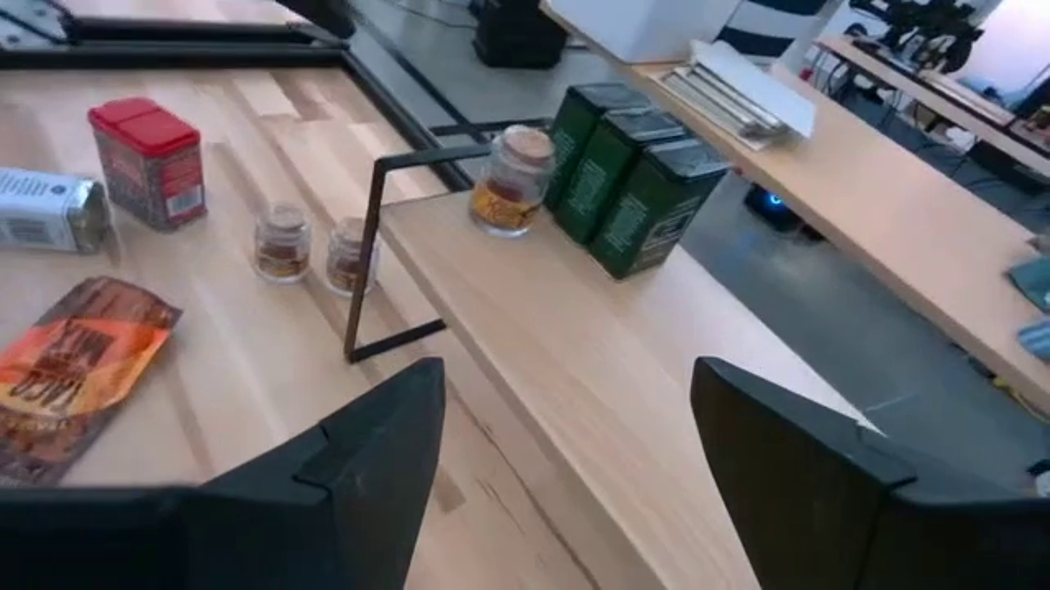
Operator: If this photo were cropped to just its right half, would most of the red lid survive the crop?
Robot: No.
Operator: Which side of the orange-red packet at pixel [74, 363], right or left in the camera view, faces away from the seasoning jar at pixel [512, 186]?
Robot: Left.
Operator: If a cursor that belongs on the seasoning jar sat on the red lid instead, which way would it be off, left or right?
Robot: Left.
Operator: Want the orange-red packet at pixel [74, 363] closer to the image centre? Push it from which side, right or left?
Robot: Left.
